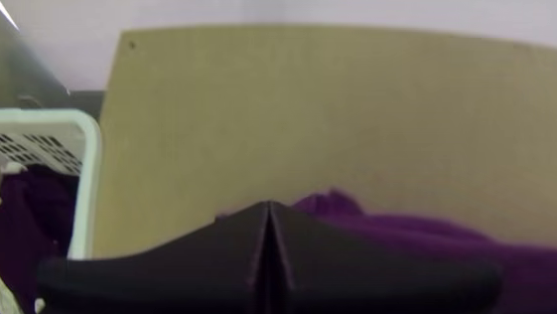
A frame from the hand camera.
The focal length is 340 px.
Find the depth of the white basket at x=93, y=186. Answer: I'd estimate 35.7 cm.
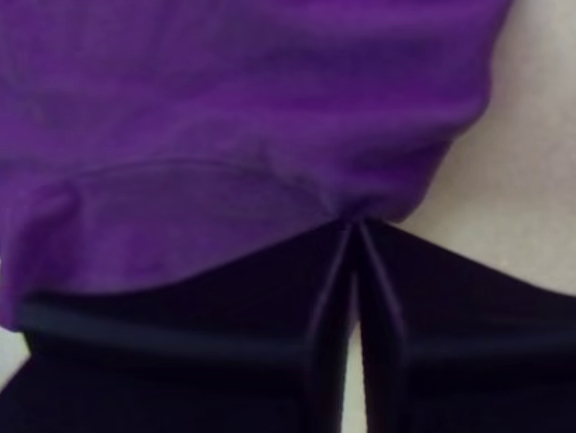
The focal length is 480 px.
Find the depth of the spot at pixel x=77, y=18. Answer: I'd estimate 14.9 cm.
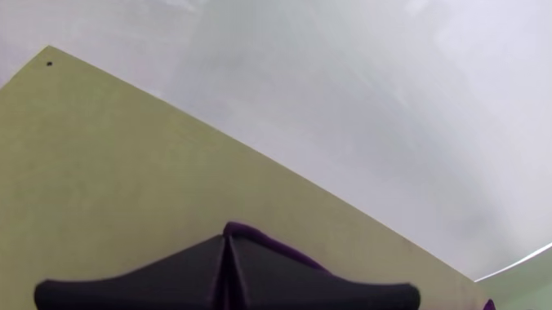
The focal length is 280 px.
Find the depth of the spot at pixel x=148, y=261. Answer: I'd estimate 19.5 cm.
